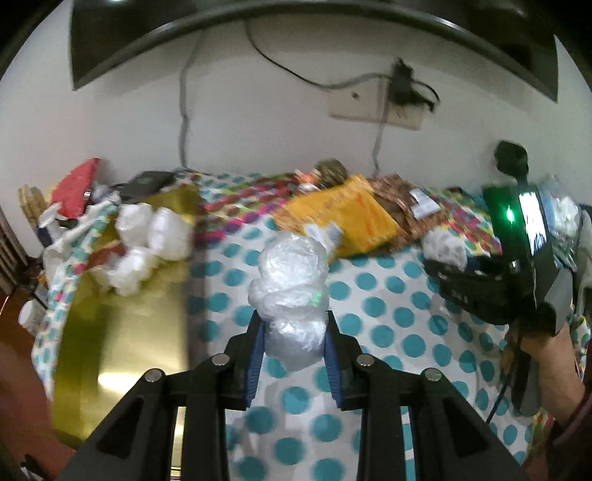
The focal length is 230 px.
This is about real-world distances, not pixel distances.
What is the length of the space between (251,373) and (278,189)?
341mm

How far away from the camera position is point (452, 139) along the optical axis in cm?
31.4

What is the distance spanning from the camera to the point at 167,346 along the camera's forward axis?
18.0 centimetres

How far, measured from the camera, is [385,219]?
0.233 meters

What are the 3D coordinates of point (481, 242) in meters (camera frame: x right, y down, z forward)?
(0.310, -0.022, 0.275)

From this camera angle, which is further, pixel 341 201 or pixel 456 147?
pixel 456 147

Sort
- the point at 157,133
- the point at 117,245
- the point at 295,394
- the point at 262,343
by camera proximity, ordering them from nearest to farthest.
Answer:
the point at 262,343, the point at 295,394, the point at 117,245, the point at 157,133

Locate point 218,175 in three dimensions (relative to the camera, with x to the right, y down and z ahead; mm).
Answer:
(-152, -163, 428)

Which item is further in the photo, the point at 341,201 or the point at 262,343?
the point at 341,201

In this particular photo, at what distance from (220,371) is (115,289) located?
252 mm

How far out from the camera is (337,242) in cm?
23.5

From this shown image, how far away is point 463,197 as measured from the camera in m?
0.373

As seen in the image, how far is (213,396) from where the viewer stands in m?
0.056

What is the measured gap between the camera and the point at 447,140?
1.044 ft

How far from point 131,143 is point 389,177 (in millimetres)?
564

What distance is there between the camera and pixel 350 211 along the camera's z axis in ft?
0.782

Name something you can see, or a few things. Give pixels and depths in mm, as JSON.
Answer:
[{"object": "polka-dot cloth", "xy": [389, 315], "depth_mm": 206}]

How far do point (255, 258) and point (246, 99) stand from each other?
0.956 ft
